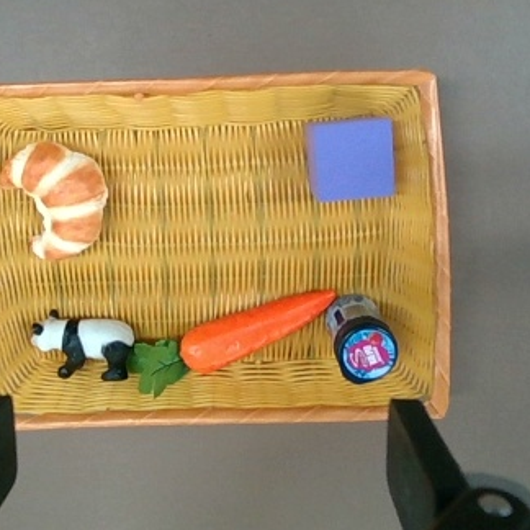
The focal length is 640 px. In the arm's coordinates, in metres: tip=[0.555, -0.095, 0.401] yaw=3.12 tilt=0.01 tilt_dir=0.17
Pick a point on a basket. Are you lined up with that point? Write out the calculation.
Basket: at (215, 229)
Where the gripper would land: (233, 226)
Gap right in the picture ≈ -0.016 m
Gap up in the picture ≈ -0.002 m
Picture right, in the arm's axes = (cos(yaw), sin(yaw)) = (cos(3.12), sin(3.12)) = (-1.000, 0.022)
Picture up, in the arm's axes = (-sin(yaw), cos(yaw)) = (-0.022, -1.000)
Move = gap right * picture right + gap up * picture up = -0.016 * (-1.000, 0.022) + (-0.002) * (-0.022, -1.000) = (0.016, 0.002) m
Goal = tip + move = (0.555, -0.095) + (0.016, 0.002) = (0.571, -0.093) m
Length of the move = sqrt(0.016^2 + 0.002^2) = 0.016 m
Lined up (within 0.02 m)? 0.016 < 0.02, so yes
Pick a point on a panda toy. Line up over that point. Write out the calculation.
Panda toy: at (92, 337)
Where the gripper would land: (233, 226)
Gap right in the picture ≈ -0.123 m
Gap up in the picture ≈ -0.091 m
Picture right, in the arm's axes = (cos(yaw), sin(yaw)) = (cos(3.12), sin(3.12)) = (-1.000, 0.022)
Picture up, in the arm's axes = (-sin(yaw), cos(yaw)) = (-0.022, -1.000)
Move = gap right * picture right + gap up * picture up = -0.123 * (-1.000, 0.022) + (-0.091) * (-0.022, -1.000) = (0.125, 0.088) m
Goal = tip + move = (0.555, -0.095) + (0.125, 0.088) = (0.680, -0.007) m
Length of the move = sqrt(0.125^2 + 0.088^2) = 0.153 m
Lined up already (within 0.02 m)? 0.153 >= 0.02, so no
